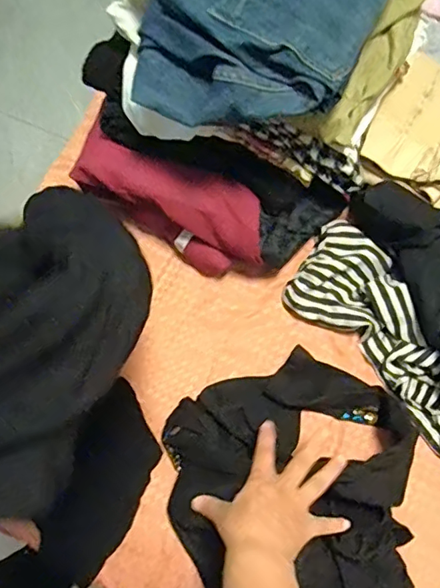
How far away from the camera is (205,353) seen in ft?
2.37

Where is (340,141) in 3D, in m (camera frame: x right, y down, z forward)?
(0.136, -0.171, 0.592)

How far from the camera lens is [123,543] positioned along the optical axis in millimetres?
644

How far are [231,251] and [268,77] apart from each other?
22.1 centimetres

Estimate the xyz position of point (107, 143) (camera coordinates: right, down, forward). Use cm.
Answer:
(-14.7, -19.6, 68.8)

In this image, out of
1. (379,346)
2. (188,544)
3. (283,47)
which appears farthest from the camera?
(379,346)

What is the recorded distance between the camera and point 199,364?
28.27 inches

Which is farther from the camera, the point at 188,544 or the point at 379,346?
the point at 379,346

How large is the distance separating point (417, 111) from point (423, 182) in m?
0.11

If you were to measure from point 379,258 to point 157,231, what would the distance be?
32.5 cm

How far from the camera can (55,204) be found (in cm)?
73.1

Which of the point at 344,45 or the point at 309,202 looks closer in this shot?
the point at 344,45

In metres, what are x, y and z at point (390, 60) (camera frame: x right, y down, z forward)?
(0.202, -0.275, 0.621)

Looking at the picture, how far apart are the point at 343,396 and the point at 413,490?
147 mm

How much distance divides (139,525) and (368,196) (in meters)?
0.53

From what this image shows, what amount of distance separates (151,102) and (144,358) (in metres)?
0.33

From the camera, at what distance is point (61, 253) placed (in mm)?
758

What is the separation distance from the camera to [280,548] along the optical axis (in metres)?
0.47

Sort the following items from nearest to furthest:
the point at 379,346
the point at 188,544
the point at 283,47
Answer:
the point at 283,47 < the point at 188,544 < the point at 379,346

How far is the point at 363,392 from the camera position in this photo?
654mm

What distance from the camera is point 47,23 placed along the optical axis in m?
1.59

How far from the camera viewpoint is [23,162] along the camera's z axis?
158.8 cm

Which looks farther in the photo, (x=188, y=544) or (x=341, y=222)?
(x=341, y=222)
